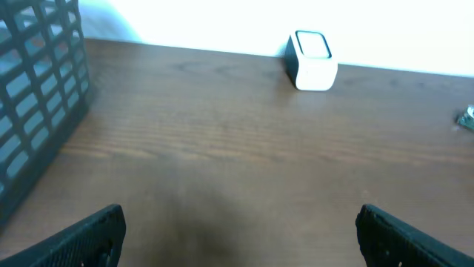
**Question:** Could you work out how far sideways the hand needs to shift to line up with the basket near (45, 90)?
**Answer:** left: 20.5 cm

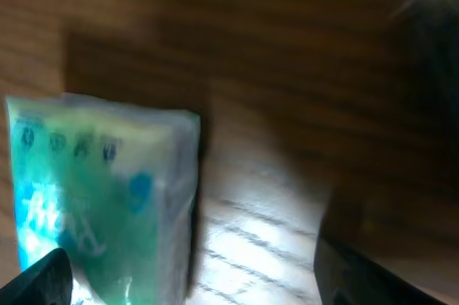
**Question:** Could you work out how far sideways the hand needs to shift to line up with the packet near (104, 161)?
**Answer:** left: 1.9 cm

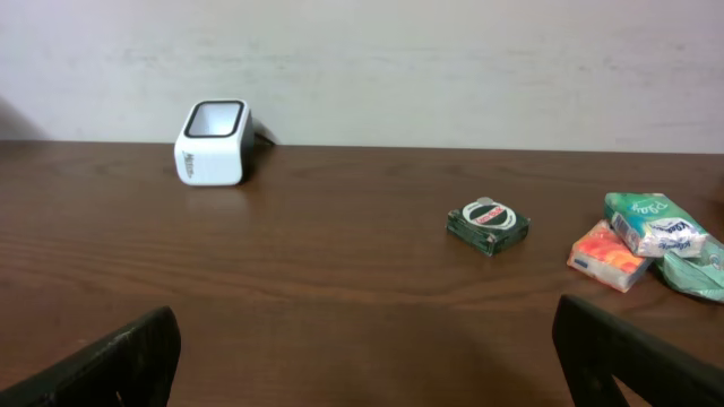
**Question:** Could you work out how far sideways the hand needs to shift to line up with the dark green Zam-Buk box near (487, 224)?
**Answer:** right: 13.2 cm

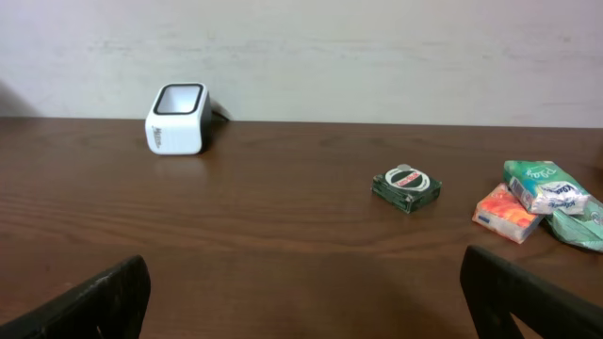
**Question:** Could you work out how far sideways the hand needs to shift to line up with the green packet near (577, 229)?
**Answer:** right: 28.9 cm

